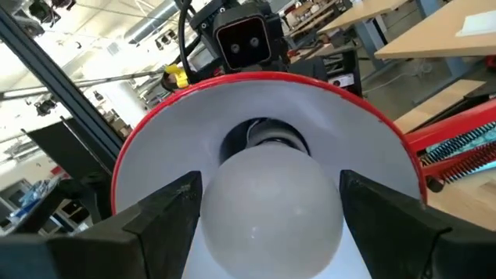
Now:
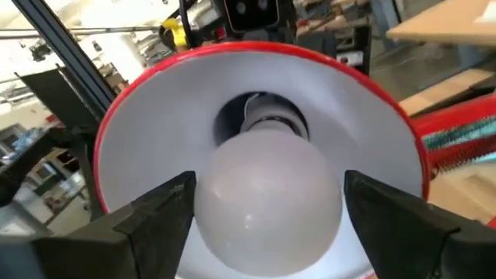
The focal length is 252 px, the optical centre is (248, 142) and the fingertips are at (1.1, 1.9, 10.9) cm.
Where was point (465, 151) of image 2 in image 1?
[471, 159]
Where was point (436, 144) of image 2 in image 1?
[441, 155]
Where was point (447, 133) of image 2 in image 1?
[450, 143]
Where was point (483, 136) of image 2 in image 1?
[488, 143]
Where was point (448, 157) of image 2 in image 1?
[455, 166]
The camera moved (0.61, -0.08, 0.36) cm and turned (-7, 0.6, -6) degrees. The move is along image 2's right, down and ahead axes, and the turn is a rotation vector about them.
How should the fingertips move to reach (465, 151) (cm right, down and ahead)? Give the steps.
Same point in image 1: (471, 159)
Lens distortion: small
With the camera's turn undone = (471, 159) rotated by (7, -0.6, 6) degrees = (464, 151)
Disparity in x = 464 - 465 = -1 px, too small to triangulate
Depth by eye ~ 16.0 cm
Right of the camera = (x - centre x) * depth / focal length = (465 - 248) * 16.0 / 252 = 13.8 cm
Down from the camera = (y - centre y) * depth / focal length = (151 - 142) * 16.0 / 252 = 0.6 cm
Offset = (right, down, depth) - fingertips = (13.8, 0.6, 16.0) - (1.1, 1.9, 10.9) = (12.7, -1.3, 5.1) cm
Between the fingers? no
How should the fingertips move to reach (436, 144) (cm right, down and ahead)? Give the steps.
Same point in image 1: (441, 155)
Lens distortion: small
With the camera's turn undone = (441, 155) rotated by (7, -0.6, 6) degrees = (435, 144)
Disparity in x = 435 - 436 = -1 px, too small to triangulate
Depth by eye ~ 16.5 cm
Right of the camera = (x - centre x) * depth / focal length = (436 - 248) * 16.5 / 252 = 12.3 cm
Down from the camera = (y - centre y) * depth / focal length = (144 - 142) * 16.5 / 252 = 0.1 cm
Offset = (right, down, depth) - fingertips = (12.3, 0.1, 16.5) - (1.1, 1.9, 10.9) = (11.2, -1.8, 5.6) cm
Between the fingers? no
